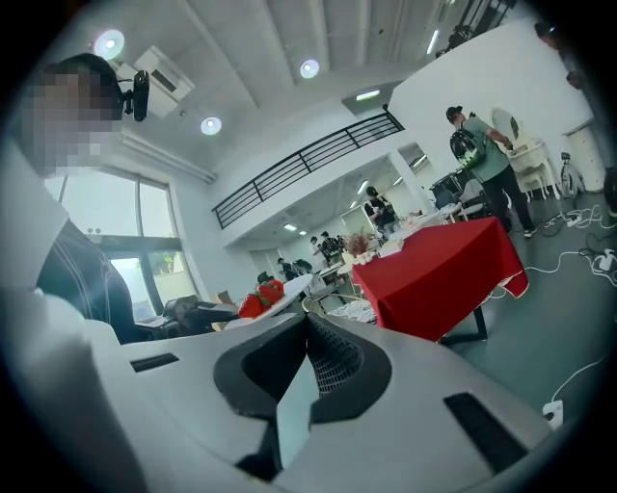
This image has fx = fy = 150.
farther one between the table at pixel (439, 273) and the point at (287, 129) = the point at (287, 129)
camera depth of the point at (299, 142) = 367.1 cm
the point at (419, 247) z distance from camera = 69.1 cm
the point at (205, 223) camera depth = 352.6 cm
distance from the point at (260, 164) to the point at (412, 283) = 455.9 cm
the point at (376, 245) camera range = 270.7 cm
